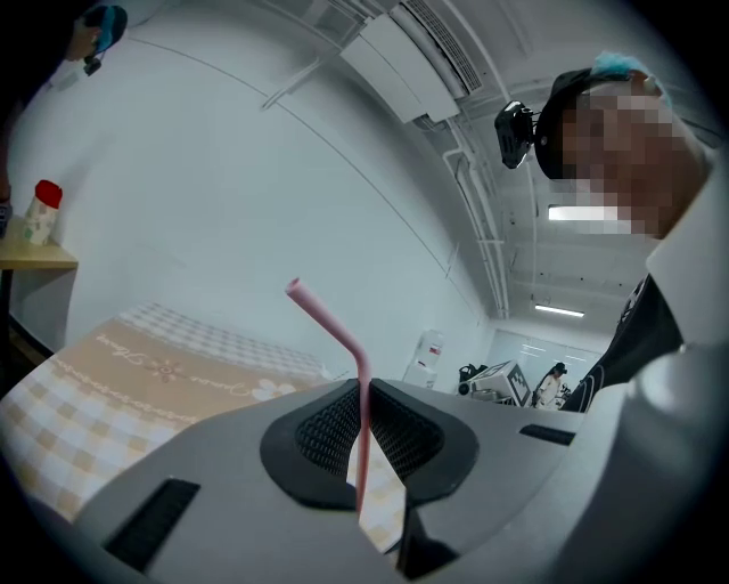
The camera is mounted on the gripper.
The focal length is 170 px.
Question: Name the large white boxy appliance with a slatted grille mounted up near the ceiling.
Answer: An air conditioner

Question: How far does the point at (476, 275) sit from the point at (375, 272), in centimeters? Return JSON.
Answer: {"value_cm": 271}

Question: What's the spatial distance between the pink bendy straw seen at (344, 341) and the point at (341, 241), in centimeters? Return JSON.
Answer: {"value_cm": 118}

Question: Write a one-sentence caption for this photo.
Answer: A gripper holds a pink bendy straw near a checkered cloth in a white-walled room with people wearing caps.

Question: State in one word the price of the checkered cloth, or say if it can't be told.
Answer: Unknown

